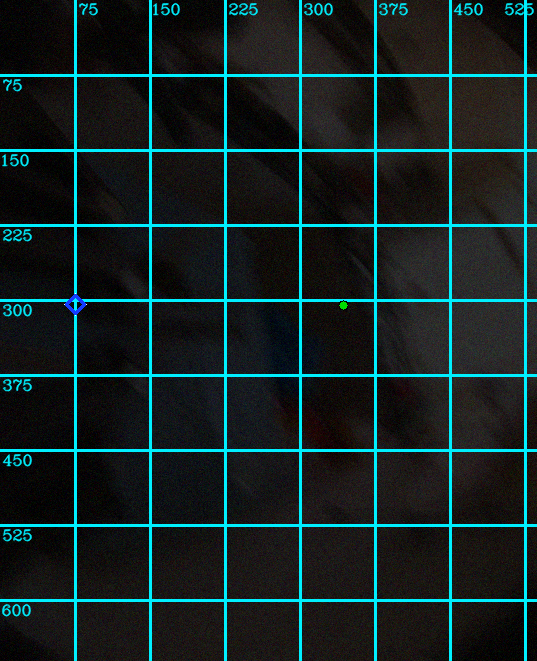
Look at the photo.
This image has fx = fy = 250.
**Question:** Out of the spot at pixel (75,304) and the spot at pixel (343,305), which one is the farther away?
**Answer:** spot at pixel (343,305)

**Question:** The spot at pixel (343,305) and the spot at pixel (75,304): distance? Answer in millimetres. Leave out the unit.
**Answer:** 1379

